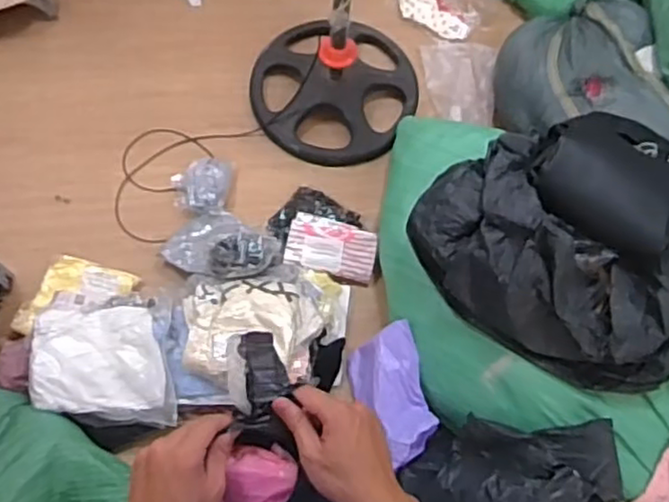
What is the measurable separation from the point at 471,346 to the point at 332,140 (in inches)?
27.07

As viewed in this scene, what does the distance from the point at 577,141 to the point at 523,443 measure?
24.06 inches

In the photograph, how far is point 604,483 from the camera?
135.8 centimetres

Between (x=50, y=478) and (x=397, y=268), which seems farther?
(x=397, y=268)

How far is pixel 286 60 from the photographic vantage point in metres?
1.90

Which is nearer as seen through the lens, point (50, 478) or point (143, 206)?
point (50, 478)

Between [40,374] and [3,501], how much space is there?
0.853 ft

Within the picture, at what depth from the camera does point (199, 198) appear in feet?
5.74

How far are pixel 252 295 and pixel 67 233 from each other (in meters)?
0.59

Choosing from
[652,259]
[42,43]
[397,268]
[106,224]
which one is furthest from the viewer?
[42,43]

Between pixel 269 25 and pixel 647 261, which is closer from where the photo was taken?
pixel 647 261

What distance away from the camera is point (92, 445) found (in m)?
1.43

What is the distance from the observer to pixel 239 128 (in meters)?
1.88

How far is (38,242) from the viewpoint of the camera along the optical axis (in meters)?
1.76

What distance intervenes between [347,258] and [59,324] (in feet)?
2.23

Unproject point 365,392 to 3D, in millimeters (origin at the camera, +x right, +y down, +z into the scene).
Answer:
(69, 318, 1528)

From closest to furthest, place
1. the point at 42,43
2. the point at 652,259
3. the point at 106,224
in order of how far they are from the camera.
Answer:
the point at 652,259 < the point at 106,224 < the point at 42,43

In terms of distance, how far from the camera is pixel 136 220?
178.7 centimetres

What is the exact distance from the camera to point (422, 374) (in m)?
1.54

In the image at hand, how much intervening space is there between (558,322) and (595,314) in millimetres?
74

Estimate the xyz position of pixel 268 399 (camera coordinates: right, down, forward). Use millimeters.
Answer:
(-60, 136, 631)

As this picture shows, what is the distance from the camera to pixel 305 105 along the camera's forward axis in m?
1.84

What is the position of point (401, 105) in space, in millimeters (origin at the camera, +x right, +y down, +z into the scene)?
(187, -404, 1899)
